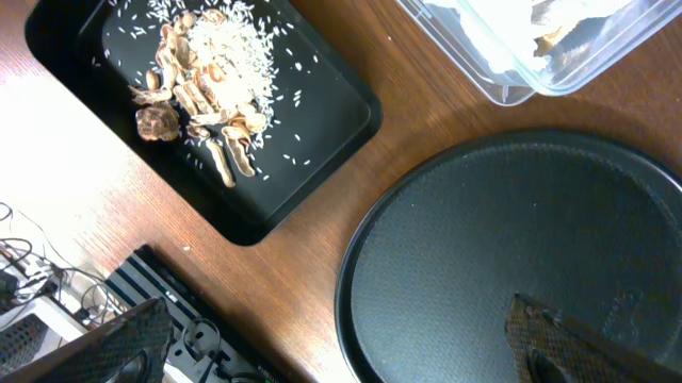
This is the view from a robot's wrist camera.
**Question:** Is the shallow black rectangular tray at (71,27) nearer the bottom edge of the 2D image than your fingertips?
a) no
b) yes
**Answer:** a

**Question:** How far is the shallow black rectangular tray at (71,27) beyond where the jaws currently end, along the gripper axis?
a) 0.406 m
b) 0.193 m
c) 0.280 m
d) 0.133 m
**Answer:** c

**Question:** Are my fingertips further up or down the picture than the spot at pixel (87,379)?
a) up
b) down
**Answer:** a

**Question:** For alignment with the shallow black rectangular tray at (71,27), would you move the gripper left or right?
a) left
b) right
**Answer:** a

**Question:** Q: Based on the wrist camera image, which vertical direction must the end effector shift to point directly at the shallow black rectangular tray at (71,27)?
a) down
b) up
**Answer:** b

